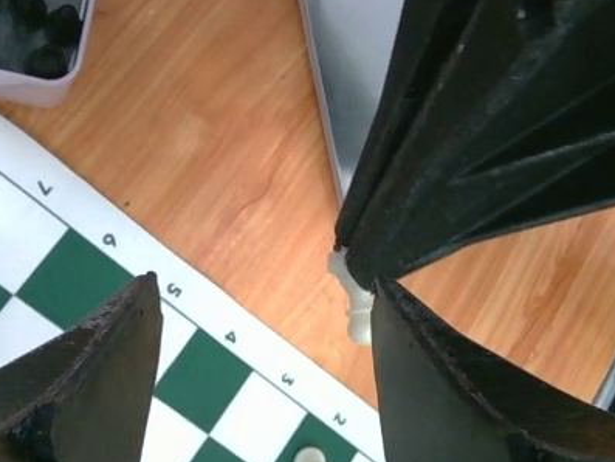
**What's the range from the camera to the point at (494, 459) (metres)? Return JSON.**
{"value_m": 0.070}

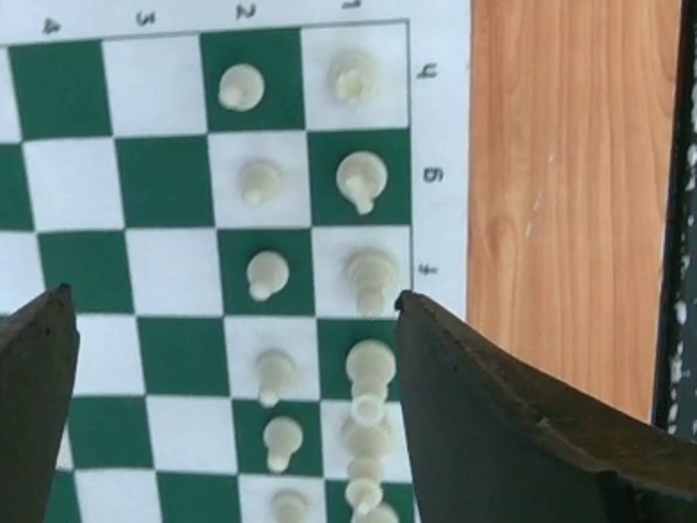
**What's the range from the camera to the point at (248, 477) (metres)? Return JSON.**
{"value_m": 0.334}

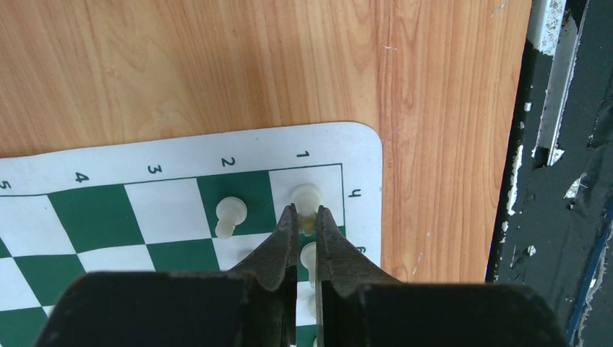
**What's the range from the camera to the point at (393, 66) (metres)? Return JSON.**
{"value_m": 0.143}

